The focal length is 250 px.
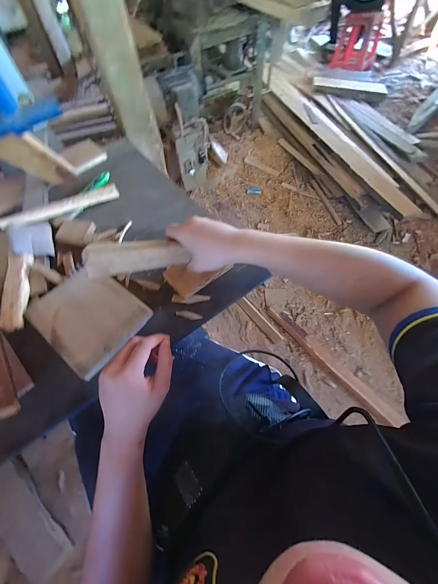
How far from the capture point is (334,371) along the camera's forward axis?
1.077 m

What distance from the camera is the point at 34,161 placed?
48.2cm

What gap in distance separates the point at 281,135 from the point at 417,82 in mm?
1244

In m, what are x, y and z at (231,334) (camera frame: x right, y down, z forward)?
(0.055, 0.205, 1.201)

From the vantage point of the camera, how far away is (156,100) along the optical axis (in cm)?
124.4

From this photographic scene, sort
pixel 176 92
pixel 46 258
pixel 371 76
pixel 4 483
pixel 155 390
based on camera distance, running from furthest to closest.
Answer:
1. pixel 371 76
2. pixel 176 92
3. pixel 4 483
4. pixel 46 258
5. pixel 155 390

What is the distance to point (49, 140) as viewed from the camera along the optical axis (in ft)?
2.291

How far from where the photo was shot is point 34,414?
14.68 inches

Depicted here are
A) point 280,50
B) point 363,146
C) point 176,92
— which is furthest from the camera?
point 363,146

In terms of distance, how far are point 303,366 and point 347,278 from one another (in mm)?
865

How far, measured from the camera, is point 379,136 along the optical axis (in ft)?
5.552

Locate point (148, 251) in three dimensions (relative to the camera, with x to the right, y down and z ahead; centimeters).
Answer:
(-11.7, -6.6, 41.0)

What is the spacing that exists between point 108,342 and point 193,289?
0.166m

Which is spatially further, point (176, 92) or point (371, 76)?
point (371, 76)

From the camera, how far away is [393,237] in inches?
56.55

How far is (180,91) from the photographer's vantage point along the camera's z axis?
1.152 metres

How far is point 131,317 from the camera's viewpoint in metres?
0.407

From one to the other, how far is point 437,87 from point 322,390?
239.9 centimetres

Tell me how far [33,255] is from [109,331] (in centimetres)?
24.4

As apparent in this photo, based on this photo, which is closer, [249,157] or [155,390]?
[155,390]

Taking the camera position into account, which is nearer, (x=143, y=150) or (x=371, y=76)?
(x=143, y=150)

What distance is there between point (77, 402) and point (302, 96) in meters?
2.343

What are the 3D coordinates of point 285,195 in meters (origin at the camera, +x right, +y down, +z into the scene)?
(0.423, -0.618, 1.634)
